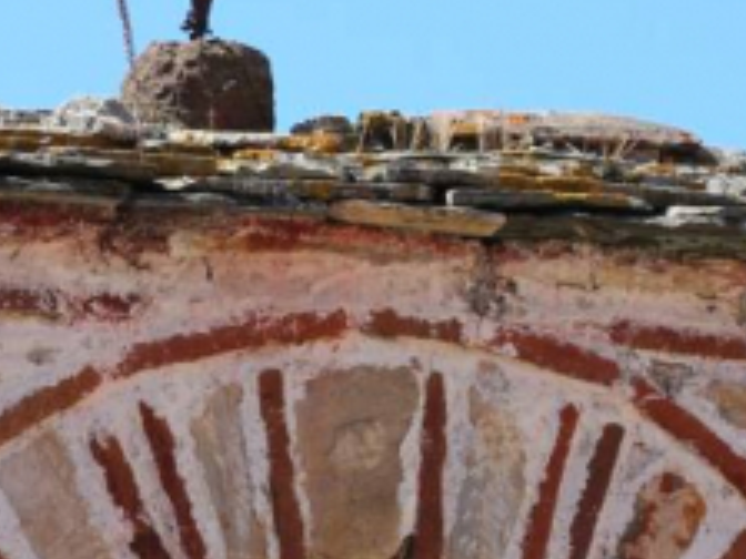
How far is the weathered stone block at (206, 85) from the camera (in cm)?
1598.4
